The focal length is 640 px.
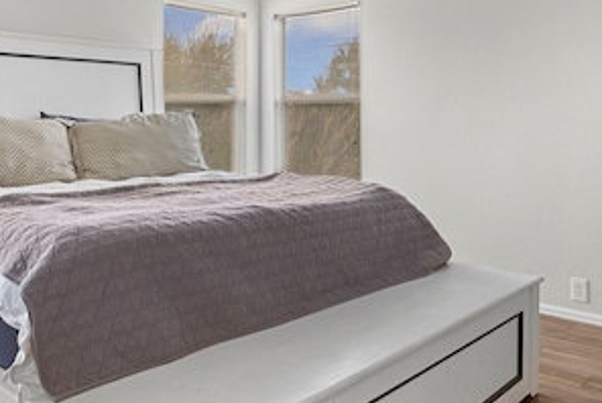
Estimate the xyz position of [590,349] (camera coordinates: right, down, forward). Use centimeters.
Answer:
(142, 70, 338)

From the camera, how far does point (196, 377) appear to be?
5.61 feet

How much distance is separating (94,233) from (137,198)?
799 millimetres

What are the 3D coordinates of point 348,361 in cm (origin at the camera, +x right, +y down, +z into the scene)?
(13, 43, 186)

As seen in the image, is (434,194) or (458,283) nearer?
(458,283)

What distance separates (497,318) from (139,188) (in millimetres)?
1503

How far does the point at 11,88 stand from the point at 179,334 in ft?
7.75

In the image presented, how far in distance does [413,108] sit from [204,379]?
302 centimetres

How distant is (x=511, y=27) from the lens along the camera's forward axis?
3.85 meters

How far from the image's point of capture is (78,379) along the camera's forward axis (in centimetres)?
160

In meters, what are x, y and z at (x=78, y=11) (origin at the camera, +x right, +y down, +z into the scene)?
(-1.43, -1.22, 3.94)

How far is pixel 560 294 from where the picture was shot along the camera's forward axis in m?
3.88

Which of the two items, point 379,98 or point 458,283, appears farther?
point 379,98

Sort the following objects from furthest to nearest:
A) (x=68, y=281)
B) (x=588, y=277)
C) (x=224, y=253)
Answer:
1. (x=588, y=277)
2. (x=224, y=253)
3. (x=68, y=281)

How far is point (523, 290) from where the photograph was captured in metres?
2.66

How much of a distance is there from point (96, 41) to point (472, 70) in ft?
7.86

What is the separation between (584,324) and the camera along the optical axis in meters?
3.76

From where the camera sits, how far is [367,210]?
256cm

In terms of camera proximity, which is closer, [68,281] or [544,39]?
[68,281]

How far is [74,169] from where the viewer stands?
10.3ft

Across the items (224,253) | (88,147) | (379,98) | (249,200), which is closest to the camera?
(224,253)

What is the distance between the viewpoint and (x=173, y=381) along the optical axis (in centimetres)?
169

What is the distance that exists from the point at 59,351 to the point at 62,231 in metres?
0.32
